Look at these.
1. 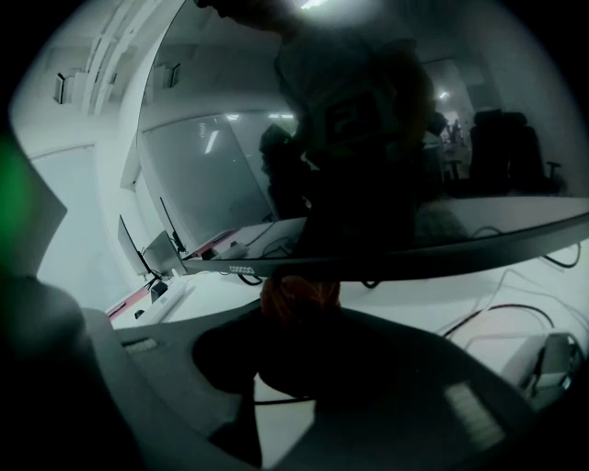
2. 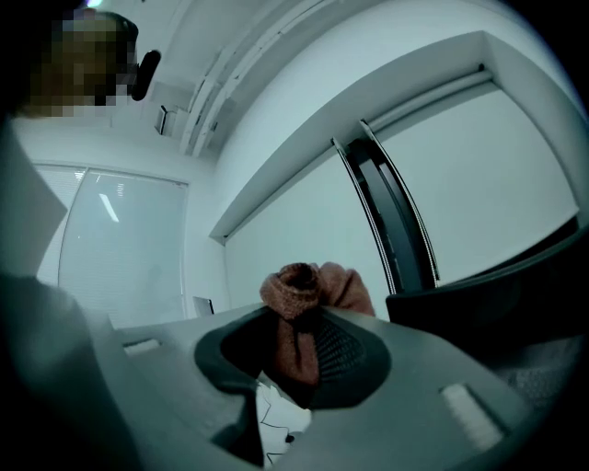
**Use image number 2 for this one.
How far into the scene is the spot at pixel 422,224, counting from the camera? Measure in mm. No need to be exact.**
341 mm

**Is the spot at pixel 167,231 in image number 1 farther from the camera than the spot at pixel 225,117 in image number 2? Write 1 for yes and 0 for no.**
0

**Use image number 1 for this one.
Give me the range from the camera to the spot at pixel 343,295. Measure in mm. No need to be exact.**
191 mm

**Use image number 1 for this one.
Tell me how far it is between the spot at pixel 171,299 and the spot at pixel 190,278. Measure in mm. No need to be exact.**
274 mm

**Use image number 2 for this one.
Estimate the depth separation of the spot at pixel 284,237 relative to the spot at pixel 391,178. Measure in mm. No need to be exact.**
260 mm

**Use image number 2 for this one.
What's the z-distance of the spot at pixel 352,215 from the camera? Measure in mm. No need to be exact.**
472 mm

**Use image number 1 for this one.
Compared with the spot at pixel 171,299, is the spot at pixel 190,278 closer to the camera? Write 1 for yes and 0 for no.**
0

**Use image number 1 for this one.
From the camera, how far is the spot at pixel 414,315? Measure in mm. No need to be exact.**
113 mm

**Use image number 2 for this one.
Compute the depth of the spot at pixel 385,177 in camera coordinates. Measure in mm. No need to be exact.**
456 mm

